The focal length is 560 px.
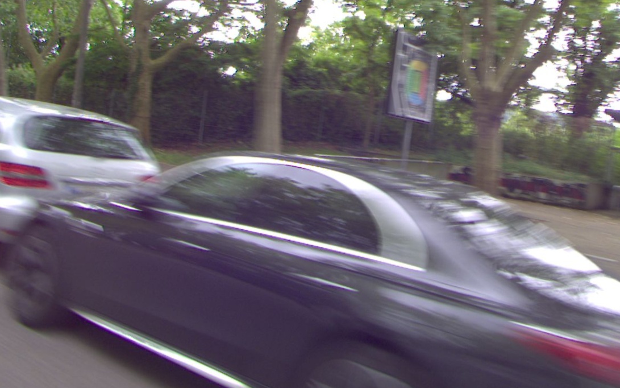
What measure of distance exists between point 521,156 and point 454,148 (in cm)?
274

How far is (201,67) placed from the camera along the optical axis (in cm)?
2445

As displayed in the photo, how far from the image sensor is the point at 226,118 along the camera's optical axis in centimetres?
2489

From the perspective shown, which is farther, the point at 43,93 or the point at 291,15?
the point at 43,93

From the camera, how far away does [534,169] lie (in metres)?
18.5

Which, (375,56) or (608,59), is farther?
(375,56)

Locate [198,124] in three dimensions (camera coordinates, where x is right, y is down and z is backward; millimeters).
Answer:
(-4998, -3114, -26706)

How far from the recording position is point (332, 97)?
2463cm

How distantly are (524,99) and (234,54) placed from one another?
16005 millimetres

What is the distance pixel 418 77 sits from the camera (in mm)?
19065

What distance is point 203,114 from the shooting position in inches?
983

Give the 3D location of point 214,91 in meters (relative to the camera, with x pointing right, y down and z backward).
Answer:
(-4.15, -4.41, -25.72)

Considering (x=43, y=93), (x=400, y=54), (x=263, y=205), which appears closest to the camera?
(x=263, y=205)

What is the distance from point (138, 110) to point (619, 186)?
732 inches

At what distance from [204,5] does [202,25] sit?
0.95 metres

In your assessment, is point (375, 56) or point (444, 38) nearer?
point (444, 38)

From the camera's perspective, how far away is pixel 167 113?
25.1 metres

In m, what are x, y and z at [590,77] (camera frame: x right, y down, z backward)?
(13.12, -5.24, -24.42)

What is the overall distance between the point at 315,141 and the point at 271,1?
55.8ft

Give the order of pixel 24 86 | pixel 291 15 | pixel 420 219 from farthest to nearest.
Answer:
pixel 24 86
pixel 291 15
pixel 420 219

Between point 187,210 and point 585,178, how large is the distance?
1646 centimetres

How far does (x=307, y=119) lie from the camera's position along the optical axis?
24.7 meters

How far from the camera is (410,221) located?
2.65 m
